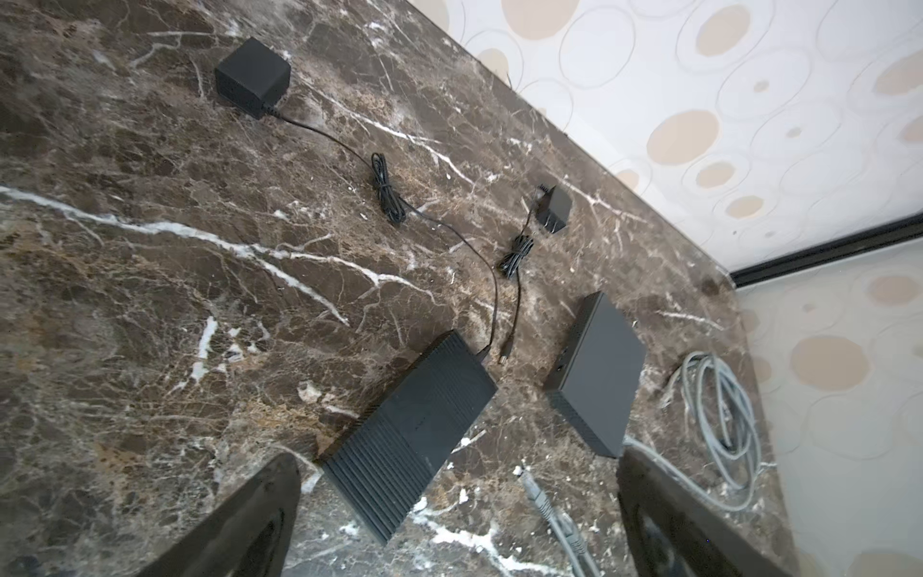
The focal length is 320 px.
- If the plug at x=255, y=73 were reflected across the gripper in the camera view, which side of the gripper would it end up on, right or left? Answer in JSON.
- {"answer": "right"}
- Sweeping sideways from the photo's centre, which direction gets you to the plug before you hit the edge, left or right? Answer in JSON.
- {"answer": "left"}
